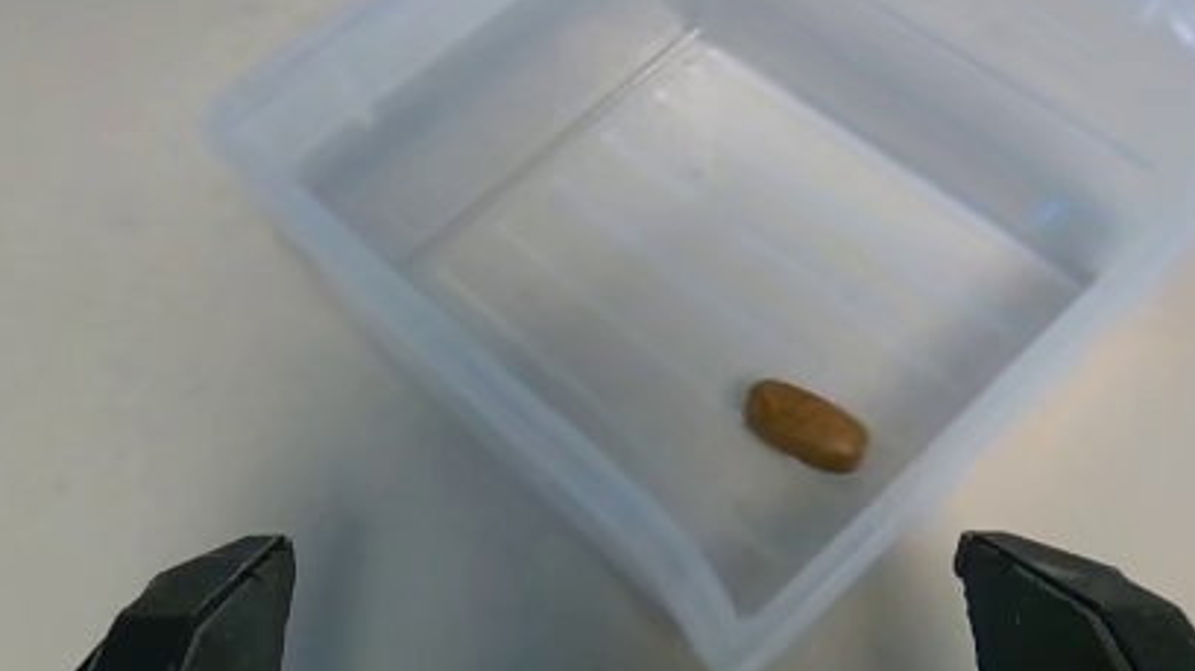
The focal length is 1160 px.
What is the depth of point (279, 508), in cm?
19.1
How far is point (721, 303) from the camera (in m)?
0.193
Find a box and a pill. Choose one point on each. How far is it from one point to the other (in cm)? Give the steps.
Box: at (496, 130), depth ≈ 21.8 cm
Pill: at (809, 429), depth ≈ 17.3 cm
Gap in the image plane ≈ 7.7 cm
Depth gap = 21.8 − 17.3 = 4.5 cm
Distance = √(gap in the image plane² + depth gap²) = √(7.7² + 4.5²) = 8.9 cm
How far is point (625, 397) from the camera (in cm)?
18.9
